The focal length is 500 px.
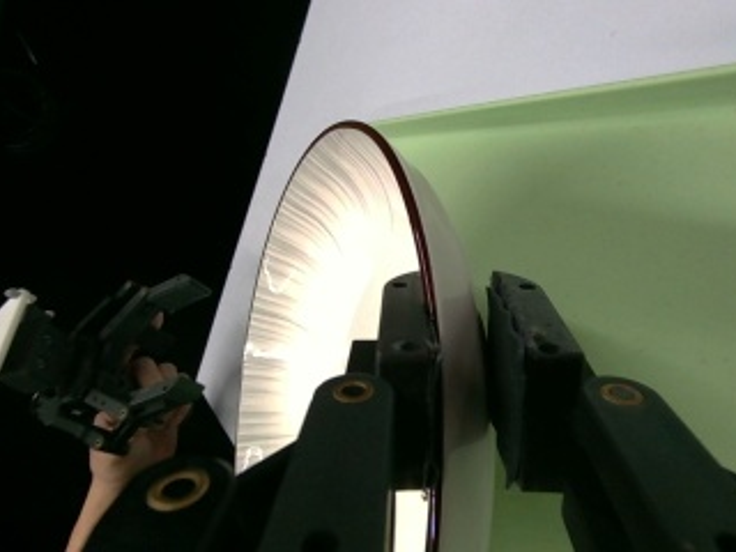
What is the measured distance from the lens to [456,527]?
0.247 feet

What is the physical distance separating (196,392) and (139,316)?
3.34 inches

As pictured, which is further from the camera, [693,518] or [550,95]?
[550,95]

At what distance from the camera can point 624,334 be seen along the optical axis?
6.09 inches

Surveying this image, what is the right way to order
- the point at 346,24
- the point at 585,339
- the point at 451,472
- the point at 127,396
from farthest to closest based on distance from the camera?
1. the point at 346,24
2. the point at 127,396
3. the point at 585,339
4. the point at 451,472

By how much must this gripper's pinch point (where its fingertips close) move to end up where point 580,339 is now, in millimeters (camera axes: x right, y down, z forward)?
(56, 15, 57)

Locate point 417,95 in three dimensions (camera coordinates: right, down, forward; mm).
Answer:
(30, -109, 298)

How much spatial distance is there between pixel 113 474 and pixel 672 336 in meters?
0.367

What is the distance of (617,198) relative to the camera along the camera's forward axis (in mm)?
165

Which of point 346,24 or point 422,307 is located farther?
point 346,24

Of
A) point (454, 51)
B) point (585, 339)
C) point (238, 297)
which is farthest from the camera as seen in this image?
point (238, 297)

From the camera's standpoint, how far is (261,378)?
0.219 metres

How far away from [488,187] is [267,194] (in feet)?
0.992

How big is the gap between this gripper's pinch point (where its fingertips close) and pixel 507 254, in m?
0.104

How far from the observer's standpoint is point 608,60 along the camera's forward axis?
185mm

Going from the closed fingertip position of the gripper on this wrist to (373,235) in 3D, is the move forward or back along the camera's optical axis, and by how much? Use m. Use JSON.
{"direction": "forward", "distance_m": 0.061}

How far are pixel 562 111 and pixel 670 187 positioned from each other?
55 millimetres

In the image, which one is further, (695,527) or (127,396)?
(127,396)

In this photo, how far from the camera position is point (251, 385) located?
0.725 ft

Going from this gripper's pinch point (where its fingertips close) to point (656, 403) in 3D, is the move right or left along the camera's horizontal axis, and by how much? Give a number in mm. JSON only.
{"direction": "right", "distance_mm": 18}

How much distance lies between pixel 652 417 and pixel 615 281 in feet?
0.377

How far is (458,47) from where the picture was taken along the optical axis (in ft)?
0.891

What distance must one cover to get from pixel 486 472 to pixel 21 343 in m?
0.361

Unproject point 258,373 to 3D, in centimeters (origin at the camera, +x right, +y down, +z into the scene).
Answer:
(-4.6, 4.2, 21.9)

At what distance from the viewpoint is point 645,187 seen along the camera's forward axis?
157 mm

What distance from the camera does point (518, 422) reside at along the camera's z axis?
71 millimetres

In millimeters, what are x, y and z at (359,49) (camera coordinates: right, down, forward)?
(-6, -173, 381)
